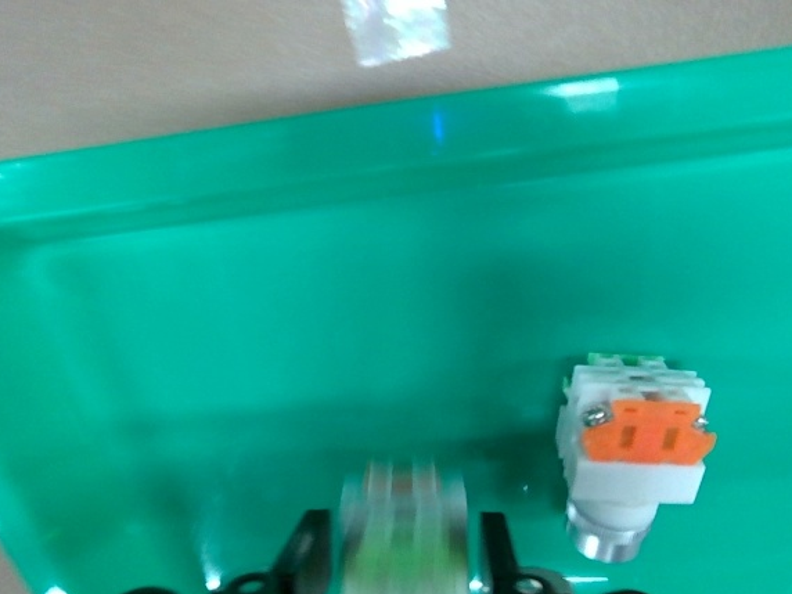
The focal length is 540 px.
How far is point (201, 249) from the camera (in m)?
0.158
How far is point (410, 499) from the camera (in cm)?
16.6
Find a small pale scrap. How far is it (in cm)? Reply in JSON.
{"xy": [392, 31], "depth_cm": 13.2}
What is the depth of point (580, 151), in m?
0.133
